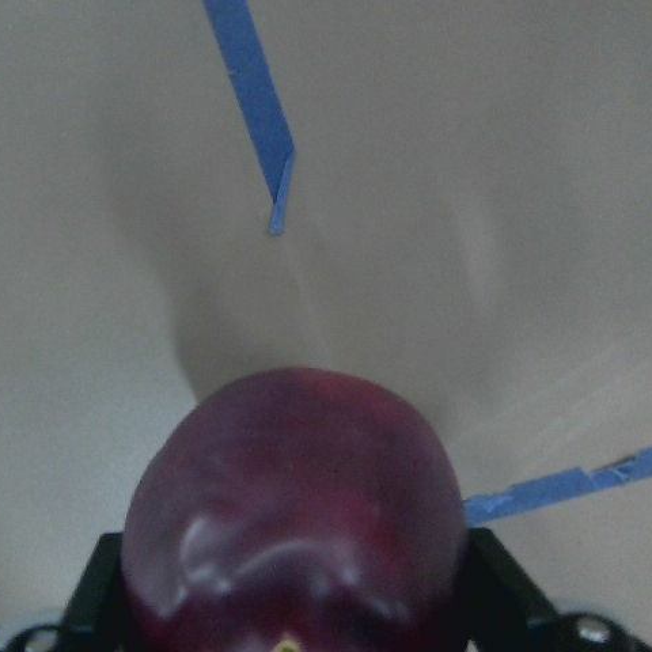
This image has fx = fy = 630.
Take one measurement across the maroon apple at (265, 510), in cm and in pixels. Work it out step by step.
Physical span ≈ 7.2 cm
Endpoints: (129, 510), (462, 510)
Span in pixels = 462 - 129 = 333 px
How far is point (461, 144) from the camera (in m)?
0.158
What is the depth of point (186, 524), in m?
0.122
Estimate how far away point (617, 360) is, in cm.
17.2
